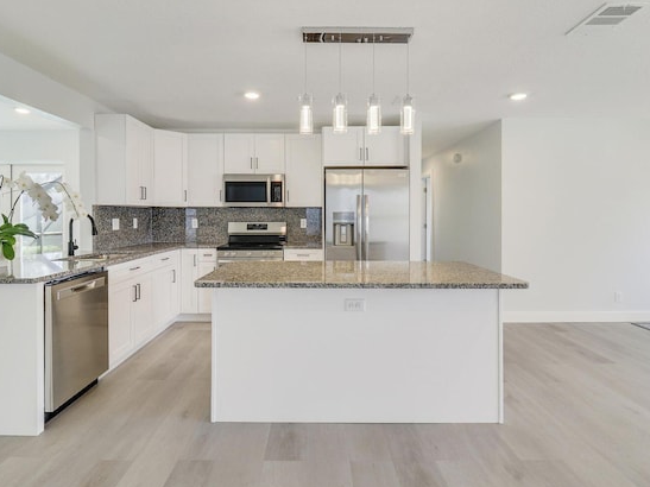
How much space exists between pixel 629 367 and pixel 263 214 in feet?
13.0

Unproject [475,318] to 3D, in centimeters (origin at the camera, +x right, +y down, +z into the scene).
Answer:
(89, 45, 248)

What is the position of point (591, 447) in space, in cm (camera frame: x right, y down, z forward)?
(141, 108, 226)

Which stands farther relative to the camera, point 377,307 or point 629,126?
point 629,126

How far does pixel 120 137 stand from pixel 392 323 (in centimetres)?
326

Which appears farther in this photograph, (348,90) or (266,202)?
(266,202)

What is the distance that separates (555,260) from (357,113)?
9.35 ft

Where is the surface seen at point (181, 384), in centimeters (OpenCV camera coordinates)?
(-107, 104, 301)

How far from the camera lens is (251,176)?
4.82 m

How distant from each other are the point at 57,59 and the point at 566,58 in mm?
3615

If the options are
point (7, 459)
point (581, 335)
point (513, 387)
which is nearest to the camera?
point (7, 459)

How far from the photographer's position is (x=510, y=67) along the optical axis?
3.11 metres

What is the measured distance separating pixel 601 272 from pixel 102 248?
18.1 feet

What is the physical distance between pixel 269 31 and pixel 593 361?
3.65 m

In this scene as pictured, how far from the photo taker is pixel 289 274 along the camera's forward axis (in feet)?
7.91

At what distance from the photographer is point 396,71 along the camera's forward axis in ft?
10.4

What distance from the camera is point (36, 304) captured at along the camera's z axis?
7.37ft

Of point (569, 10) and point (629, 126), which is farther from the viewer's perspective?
point (629, 126)

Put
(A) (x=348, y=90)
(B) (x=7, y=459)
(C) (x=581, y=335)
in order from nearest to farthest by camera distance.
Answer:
(B) (x=7, y=459)
(A) (x=348, y=90)
(C) (x=581, y=335)

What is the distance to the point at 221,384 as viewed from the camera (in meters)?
2.47

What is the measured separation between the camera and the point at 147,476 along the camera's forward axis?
1915 millimetres

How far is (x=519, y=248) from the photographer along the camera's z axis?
4836mm

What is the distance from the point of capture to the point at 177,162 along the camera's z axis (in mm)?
4792
